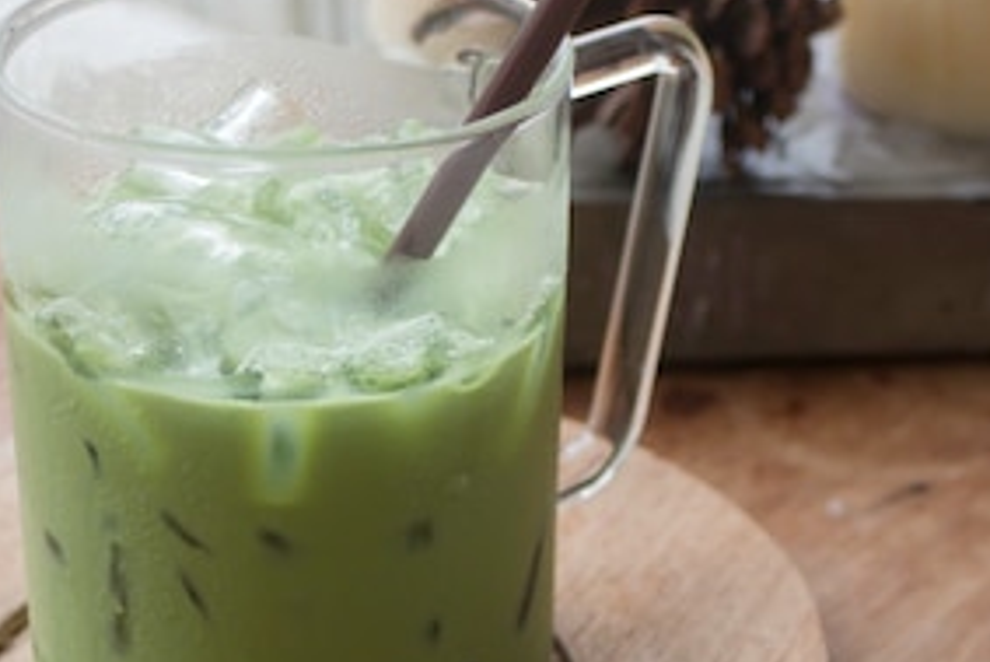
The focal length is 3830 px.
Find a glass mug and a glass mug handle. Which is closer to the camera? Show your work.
Glass mug: pixel (302, 376), depth ≈ 48.9 cm
Glass mug handle: pixel (641, 229), depth ≈ 57.0 cm
Compare the depths: 48.9 < 57.0
Closer: glass mug
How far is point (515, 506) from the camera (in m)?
0.517
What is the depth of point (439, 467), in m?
0.501
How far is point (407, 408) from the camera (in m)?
0.493
